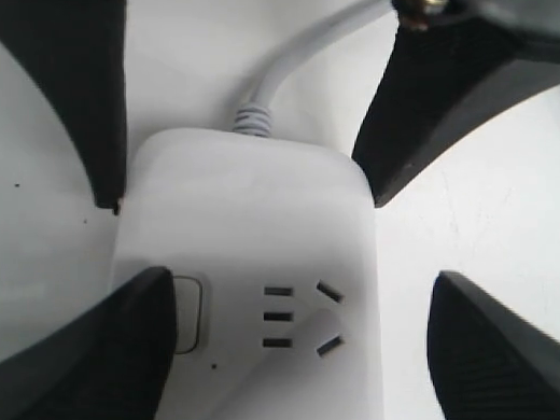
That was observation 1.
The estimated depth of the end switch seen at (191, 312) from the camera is 13.2cm.
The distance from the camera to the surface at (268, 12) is 19.5cm.
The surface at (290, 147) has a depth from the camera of 15.3cm.
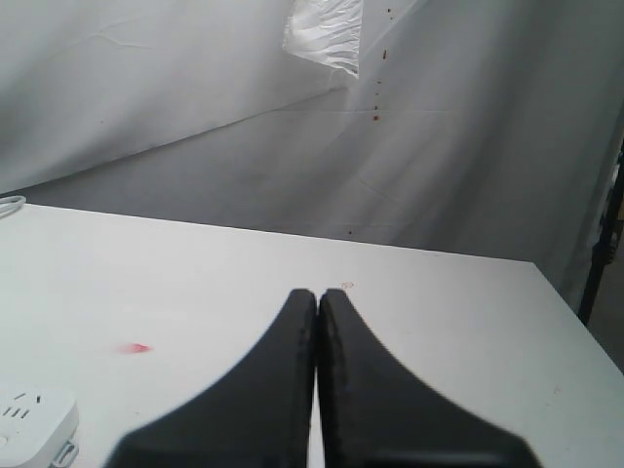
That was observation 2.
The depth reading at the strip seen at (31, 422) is 31.5cm.
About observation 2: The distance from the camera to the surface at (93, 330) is 45.8cm.
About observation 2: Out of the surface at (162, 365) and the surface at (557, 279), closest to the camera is the surface at (162, 365).
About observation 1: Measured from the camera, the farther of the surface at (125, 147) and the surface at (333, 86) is the surface at (333, 86).
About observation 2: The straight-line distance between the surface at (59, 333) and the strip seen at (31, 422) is 14.7cm.
